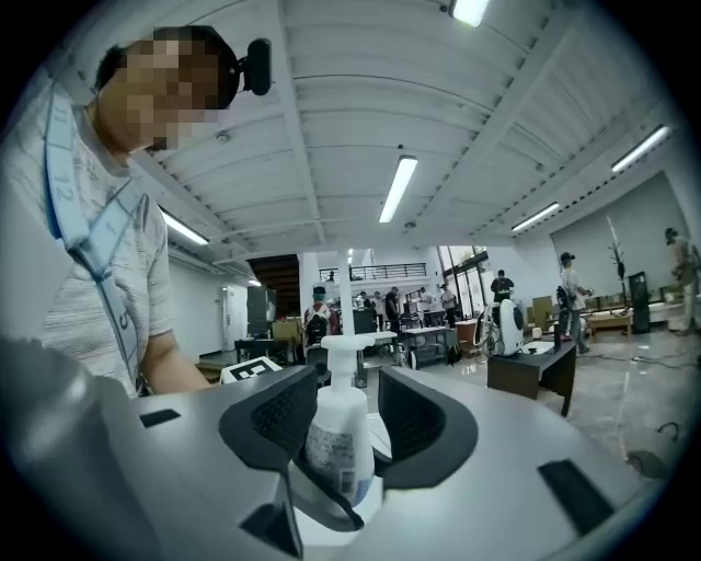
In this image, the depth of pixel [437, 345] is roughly 303 cm.
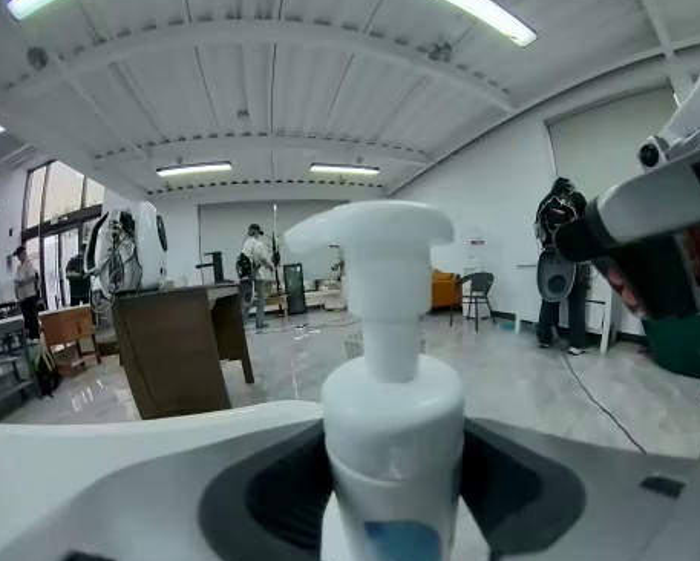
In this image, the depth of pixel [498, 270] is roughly 280 cm.
